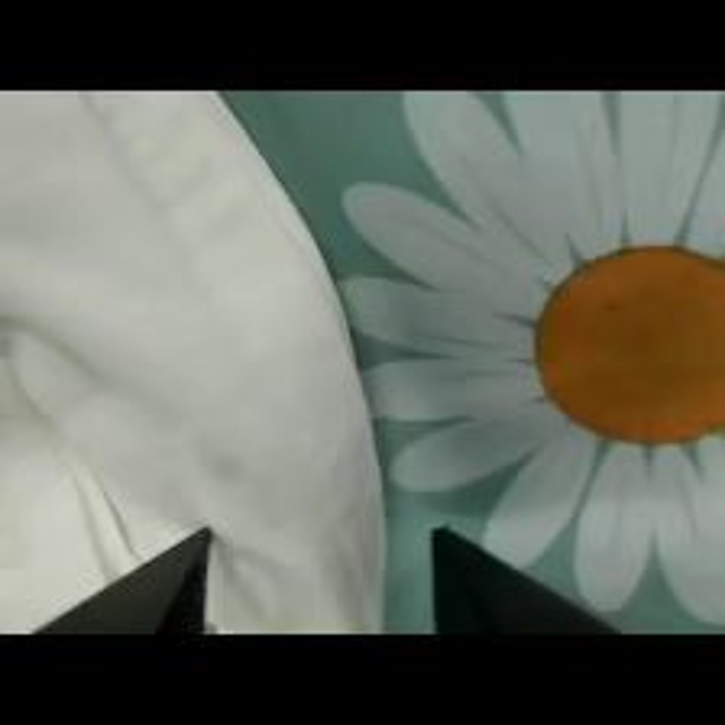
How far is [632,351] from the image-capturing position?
143 mm

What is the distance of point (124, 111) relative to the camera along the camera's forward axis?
0.149m

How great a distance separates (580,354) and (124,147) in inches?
3.97

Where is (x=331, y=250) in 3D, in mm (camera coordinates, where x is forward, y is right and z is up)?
(150, 3, 31)

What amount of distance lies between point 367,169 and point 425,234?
17 millimetres

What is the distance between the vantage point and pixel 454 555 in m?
0.175

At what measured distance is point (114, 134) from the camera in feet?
0.494

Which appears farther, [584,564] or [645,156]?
[584,564]

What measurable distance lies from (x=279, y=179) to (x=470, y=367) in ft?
0.179

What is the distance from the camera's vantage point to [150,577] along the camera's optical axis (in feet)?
0.516

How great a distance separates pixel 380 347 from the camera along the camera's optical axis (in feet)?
0.536

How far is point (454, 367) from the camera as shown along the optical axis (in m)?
0.157

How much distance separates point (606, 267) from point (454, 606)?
84 millimetres

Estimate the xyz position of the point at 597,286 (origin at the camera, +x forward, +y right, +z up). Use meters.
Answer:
(0.140, 0.053, 0.022)

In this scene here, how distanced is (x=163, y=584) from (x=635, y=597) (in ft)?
0.354

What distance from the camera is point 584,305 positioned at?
0.143 meters

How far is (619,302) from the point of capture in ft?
0.458

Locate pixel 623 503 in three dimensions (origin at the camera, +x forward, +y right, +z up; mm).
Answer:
(162, 67, -22)
